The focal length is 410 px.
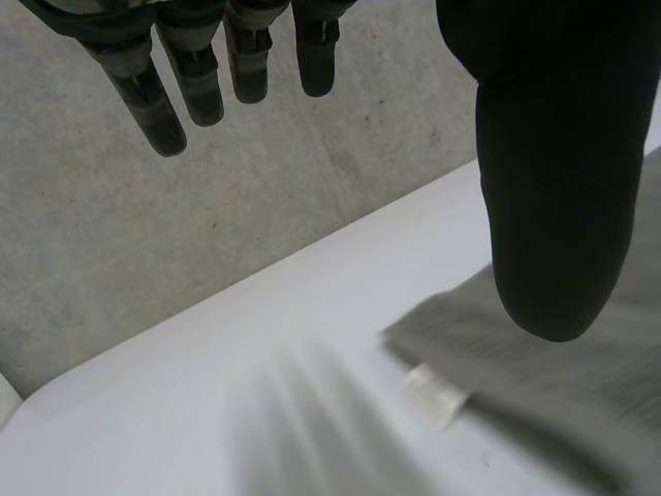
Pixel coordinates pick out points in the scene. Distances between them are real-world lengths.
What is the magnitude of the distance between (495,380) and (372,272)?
24.0cm

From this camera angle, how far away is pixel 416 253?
0.469 metres

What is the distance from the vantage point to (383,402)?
0.881 feet

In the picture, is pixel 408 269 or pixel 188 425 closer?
pixel 188 425

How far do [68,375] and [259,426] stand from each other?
17.28 inches

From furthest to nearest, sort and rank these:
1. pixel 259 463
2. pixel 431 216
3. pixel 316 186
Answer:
1. pixel 316 186
2. pixel 431 216
3. pixel 259 463

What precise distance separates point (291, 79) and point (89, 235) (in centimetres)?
38.5

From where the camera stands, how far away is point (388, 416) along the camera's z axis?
254 mm

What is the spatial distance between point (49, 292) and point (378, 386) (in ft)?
1.744

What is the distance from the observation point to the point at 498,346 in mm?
270

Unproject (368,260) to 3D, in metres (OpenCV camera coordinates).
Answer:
(0.046, 0.012, 0.513)

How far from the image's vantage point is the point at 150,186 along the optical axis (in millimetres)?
600

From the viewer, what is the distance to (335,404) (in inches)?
11.28

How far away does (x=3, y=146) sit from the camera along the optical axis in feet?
1.746

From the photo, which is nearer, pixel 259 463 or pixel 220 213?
pixel 259 463

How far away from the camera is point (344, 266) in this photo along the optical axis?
1.738 feet

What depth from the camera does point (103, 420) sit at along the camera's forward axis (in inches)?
16.33

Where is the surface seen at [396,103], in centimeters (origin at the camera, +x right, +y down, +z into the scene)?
(11.3, -25.8, 70.8)

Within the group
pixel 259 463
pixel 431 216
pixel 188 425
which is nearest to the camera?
pixel 259 463

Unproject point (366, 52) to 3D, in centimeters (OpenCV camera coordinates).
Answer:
(5.8, -33.3, 67.4)

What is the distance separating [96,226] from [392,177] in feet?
1.589

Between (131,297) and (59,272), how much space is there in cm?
10.2

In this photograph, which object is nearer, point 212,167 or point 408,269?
point 408,269
